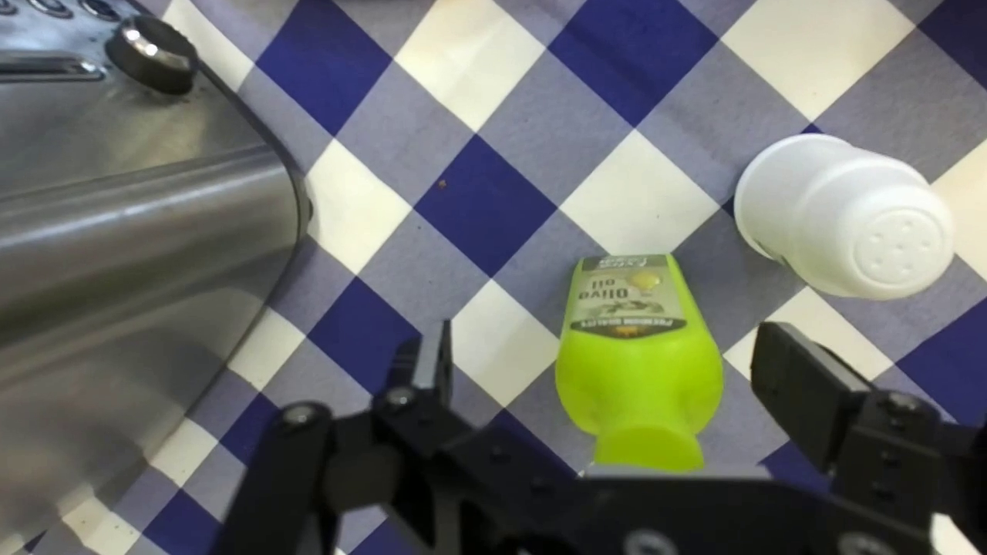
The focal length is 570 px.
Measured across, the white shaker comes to 4cm.
